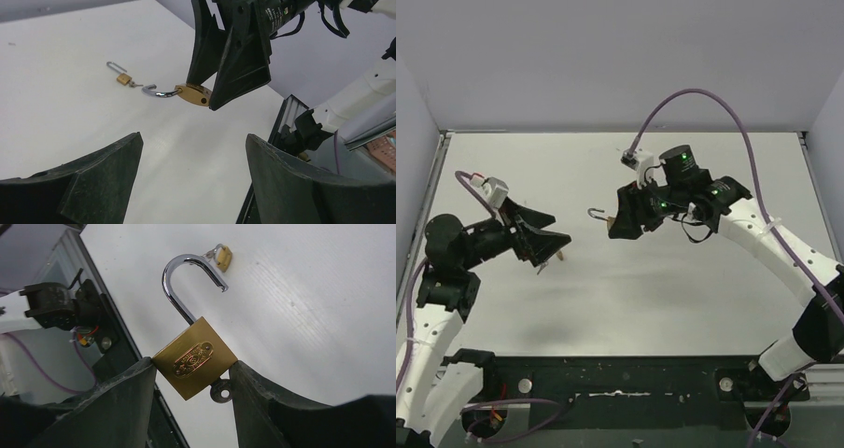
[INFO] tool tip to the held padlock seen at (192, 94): 10.7 cm
